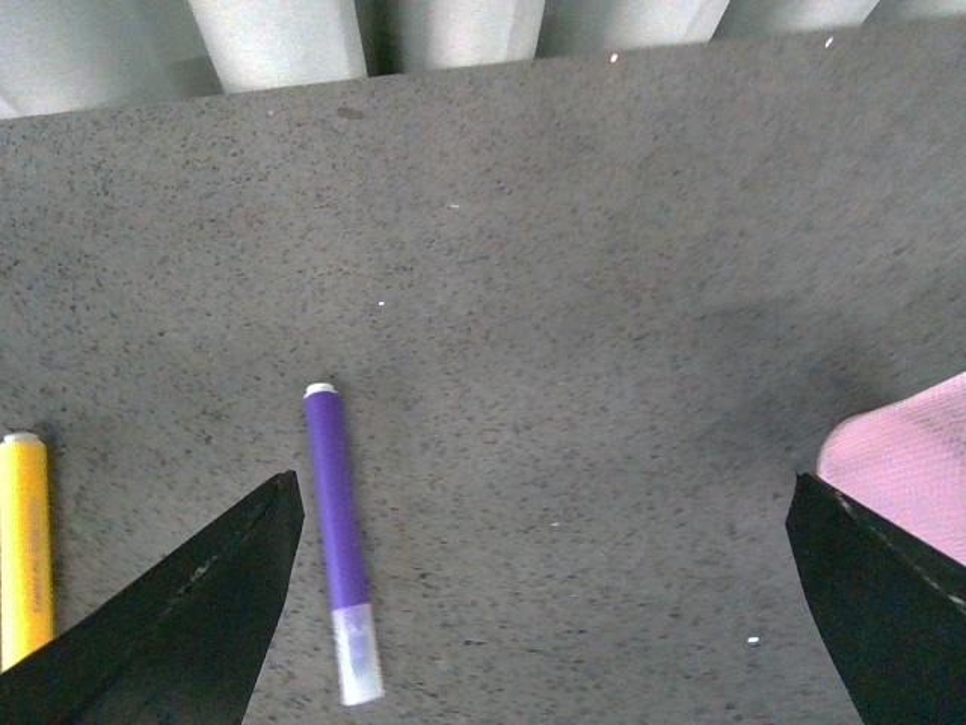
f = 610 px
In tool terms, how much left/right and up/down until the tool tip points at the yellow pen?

Move 19.2 centimeters left and 9.4 centimeters down to align with the yellow pen.

